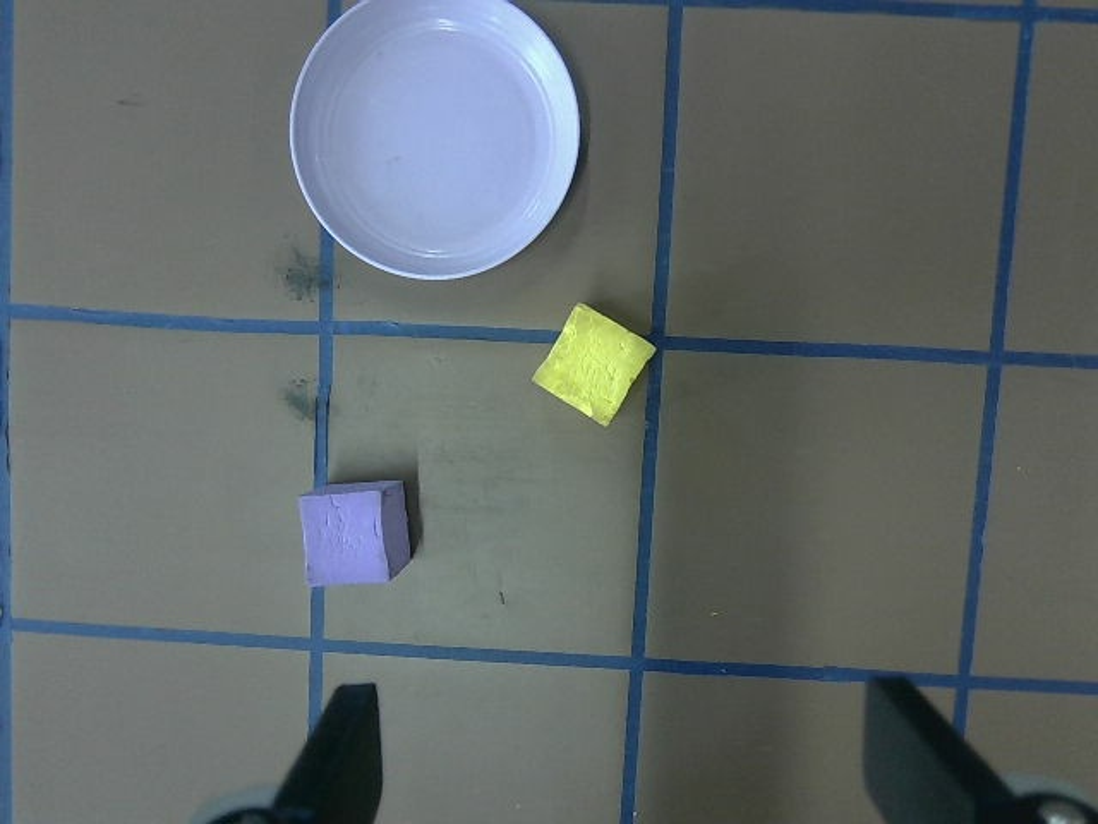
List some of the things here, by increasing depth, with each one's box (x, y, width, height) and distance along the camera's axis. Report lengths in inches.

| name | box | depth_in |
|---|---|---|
| yellow block | [534, 304, 121, 122] | 20.3 |
| purple block | [299, 481, 111, 106] | 20.8 |
| white plate | [290, 0, 290, 280] | 22.1 |

